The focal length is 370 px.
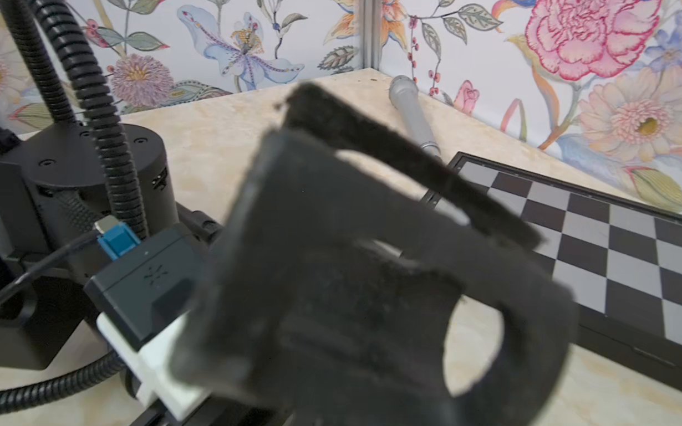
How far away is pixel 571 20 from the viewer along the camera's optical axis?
0.427 metres

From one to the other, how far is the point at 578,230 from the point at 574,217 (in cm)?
1.6

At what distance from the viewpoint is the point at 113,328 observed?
12.3 cm

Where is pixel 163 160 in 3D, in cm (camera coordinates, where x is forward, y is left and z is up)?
(20.4, 9.2, 2.7)

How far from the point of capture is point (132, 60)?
617 millimetres

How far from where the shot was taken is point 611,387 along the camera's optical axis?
0.245 metres

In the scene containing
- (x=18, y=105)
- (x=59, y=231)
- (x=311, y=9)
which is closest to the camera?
(x=59, y=231)

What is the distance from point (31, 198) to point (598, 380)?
0.344 meters

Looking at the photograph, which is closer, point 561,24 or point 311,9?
point 561,24

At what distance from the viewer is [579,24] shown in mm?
420

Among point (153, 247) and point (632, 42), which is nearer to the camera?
point (153, 247)

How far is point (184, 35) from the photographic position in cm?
63.0

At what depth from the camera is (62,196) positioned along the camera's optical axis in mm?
172

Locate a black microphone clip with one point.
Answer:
[360, 276]

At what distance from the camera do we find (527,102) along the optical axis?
508 mm

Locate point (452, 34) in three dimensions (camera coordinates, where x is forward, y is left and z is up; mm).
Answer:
(584, -184, 275)

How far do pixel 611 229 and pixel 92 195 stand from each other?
0.367m

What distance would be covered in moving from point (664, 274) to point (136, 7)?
725mm
